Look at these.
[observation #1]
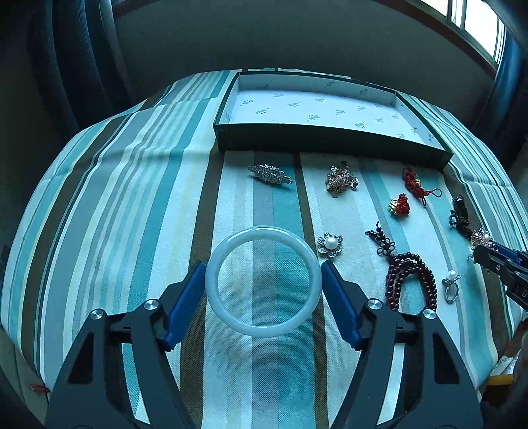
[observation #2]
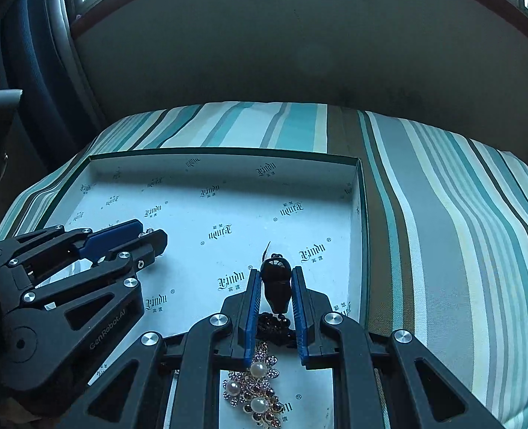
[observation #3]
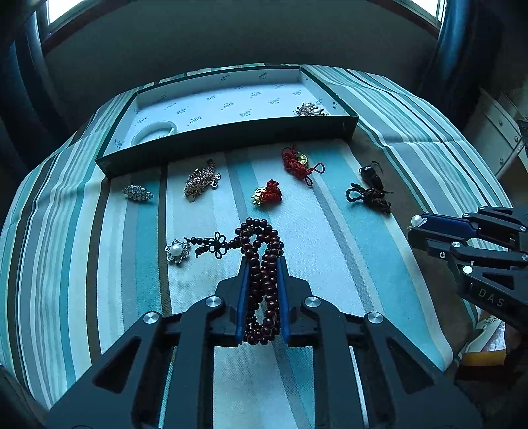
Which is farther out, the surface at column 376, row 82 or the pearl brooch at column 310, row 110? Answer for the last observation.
surface at column 376, row 82

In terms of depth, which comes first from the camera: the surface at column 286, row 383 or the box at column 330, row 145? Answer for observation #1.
surface at column 286, row 383

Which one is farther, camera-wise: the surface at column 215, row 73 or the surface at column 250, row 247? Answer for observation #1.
surface at column 215, row 73

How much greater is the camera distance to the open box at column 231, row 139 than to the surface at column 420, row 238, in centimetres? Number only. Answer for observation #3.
8.5

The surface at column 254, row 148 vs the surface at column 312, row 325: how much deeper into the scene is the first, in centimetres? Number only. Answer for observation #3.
15.8

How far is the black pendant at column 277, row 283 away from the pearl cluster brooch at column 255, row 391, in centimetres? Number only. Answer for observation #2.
6.0

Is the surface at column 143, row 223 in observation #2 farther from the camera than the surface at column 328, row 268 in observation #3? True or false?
True

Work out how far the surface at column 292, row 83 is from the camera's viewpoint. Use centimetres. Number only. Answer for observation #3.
34.1

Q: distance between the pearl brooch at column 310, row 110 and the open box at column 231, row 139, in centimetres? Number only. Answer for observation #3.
12.2

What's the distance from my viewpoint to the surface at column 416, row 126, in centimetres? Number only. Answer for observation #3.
29.0

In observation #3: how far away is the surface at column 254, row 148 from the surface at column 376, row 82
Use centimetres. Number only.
55.5

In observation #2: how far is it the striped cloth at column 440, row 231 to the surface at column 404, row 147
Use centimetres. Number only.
14.8

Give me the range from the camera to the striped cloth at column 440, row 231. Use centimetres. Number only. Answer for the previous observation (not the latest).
15.3

